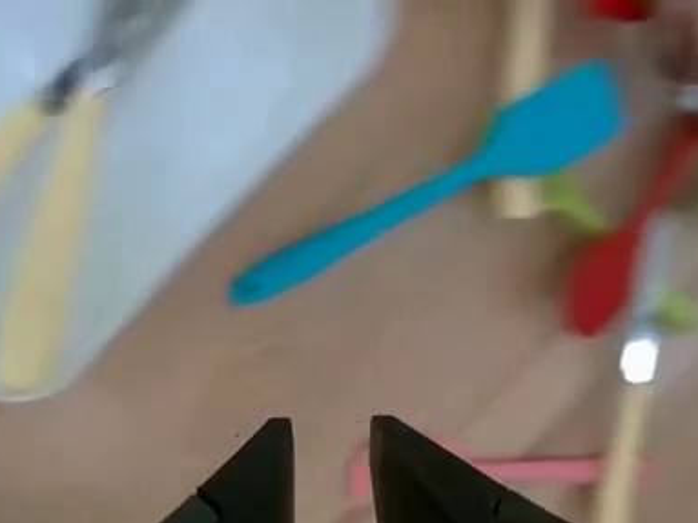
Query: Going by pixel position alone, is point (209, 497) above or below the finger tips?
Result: below
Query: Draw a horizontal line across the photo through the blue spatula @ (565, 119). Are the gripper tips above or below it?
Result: below
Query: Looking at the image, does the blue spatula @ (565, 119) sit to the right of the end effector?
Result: yes
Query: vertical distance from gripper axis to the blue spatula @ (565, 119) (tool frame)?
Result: up: 5.6 centimetres
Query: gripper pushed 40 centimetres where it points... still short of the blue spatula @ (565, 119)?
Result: no
